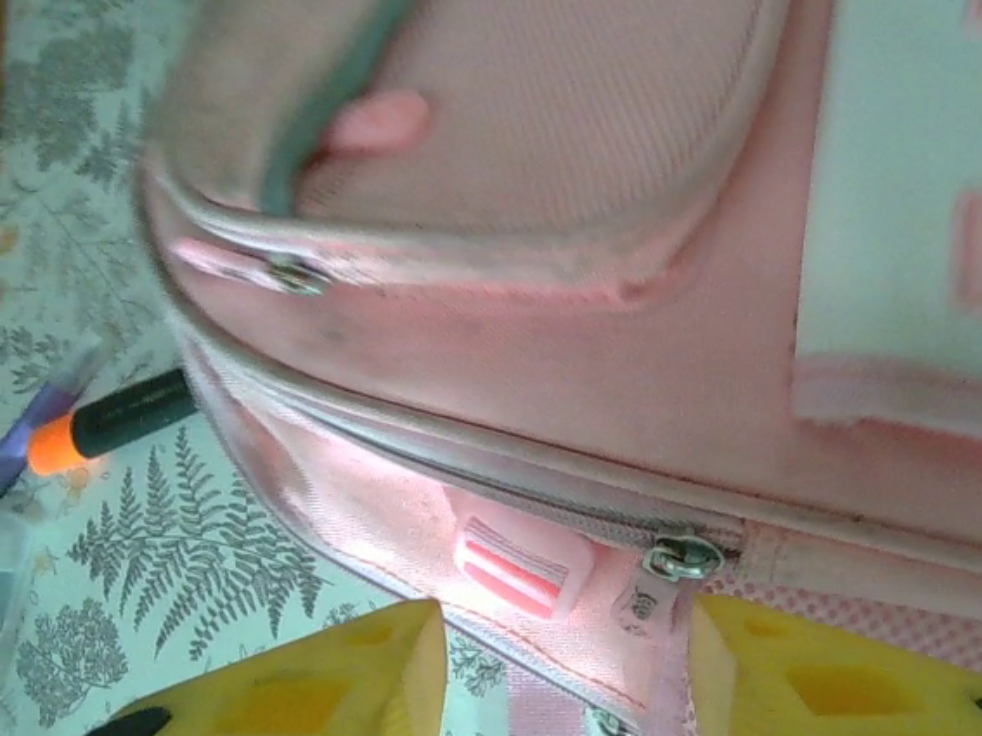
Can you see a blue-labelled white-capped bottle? no
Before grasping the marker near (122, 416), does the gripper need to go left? yes
